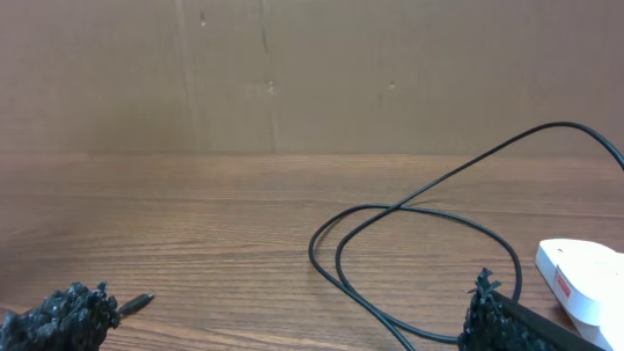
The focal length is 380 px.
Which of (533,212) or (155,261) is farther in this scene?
(533,212)

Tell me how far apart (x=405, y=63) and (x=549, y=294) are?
35.9 cm

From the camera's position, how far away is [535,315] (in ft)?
0.260

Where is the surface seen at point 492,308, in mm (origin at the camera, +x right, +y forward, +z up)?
(40, 87, -30)

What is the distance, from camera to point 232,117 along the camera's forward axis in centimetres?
64.0

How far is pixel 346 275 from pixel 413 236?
99 mm

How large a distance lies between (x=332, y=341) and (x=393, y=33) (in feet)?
1.415

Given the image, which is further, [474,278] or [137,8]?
[137,8]

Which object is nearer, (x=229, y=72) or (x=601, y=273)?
(x=601, y=273)

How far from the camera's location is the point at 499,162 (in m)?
0.580

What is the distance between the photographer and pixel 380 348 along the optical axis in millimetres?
298

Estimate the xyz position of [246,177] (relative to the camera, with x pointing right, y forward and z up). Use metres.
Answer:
(-0.103, 0.579, -0.003)

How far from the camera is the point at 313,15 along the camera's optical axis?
0.555 metres

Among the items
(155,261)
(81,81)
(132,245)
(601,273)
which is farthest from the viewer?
(81,81)

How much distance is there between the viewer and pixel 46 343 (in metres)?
0.069

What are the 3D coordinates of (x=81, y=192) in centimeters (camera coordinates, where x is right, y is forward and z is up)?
(-35.8, 55.9, -2.7)

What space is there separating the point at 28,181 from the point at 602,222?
0.827 meters

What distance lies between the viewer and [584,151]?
22.92 inches

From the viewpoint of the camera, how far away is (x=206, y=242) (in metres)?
0.430

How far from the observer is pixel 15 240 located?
453 mm

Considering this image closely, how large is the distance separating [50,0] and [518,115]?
0.776m

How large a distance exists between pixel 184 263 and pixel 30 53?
0.546m

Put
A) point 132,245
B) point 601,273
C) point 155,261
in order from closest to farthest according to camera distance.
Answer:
point 601,273, point 155,261, point 132,245
